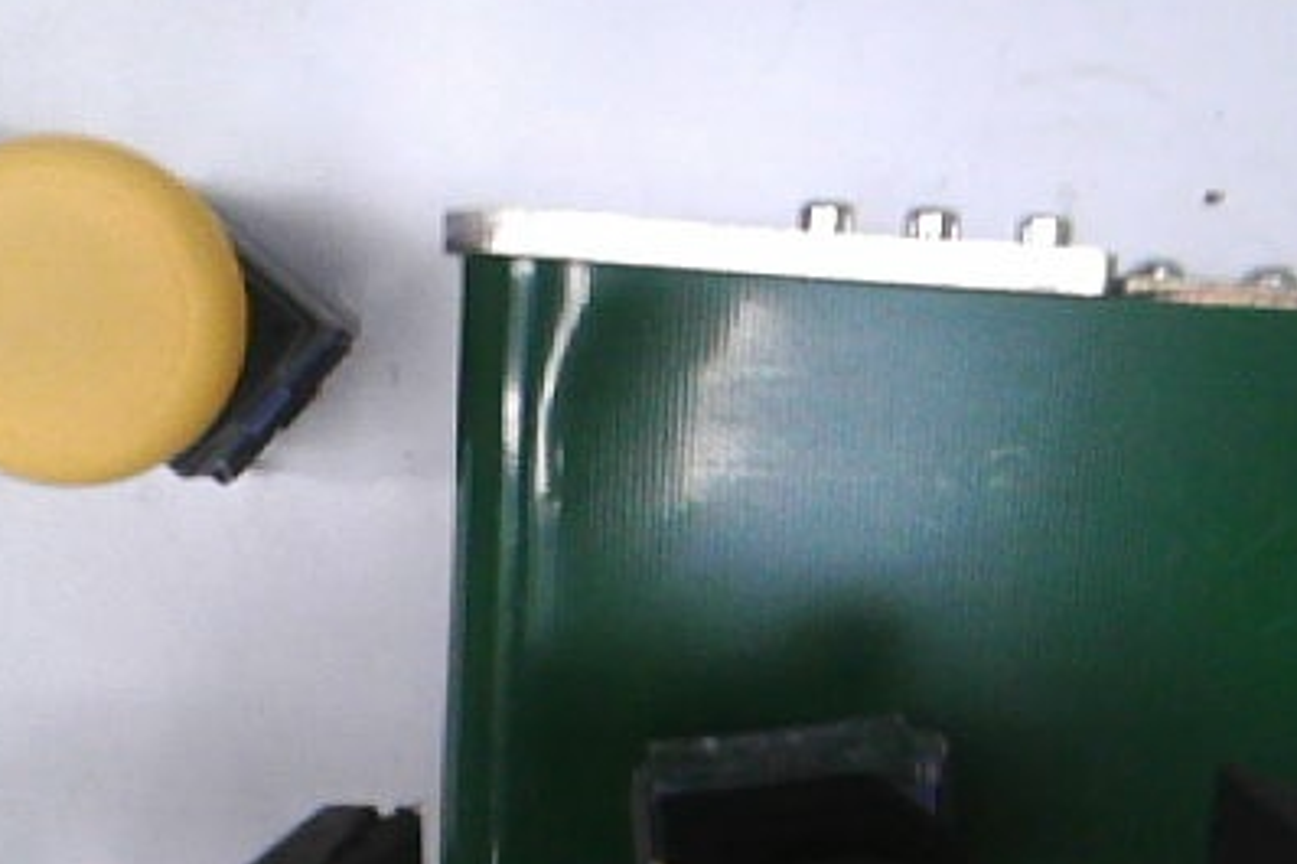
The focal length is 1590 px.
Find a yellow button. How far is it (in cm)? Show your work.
Pixel: (63, 298)
Opposite edges: (61, 138), (61, 480)
Apparent size = 480 - 138 = 342 px
Real size ~ 3.7 cm
Distance from the camera = focal length * real size / apparent size = 1590 * 3.7 / 342 = 17.2 cm
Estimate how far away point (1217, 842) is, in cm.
12.4
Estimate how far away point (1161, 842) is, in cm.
20.4
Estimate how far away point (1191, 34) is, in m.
0.266
